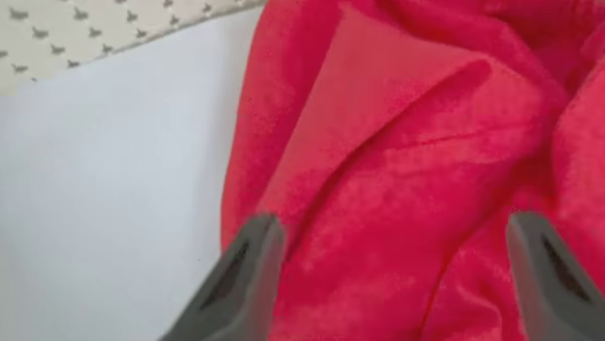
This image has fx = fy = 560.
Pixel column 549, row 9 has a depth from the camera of 17.3 cm.
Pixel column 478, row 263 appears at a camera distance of 14.7 cm.
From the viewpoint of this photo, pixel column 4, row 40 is 17.6 cm away.
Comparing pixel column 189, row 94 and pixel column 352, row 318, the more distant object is pixel column 189, row 94.
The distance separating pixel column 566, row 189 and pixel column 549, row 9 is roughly 6.9 cm.
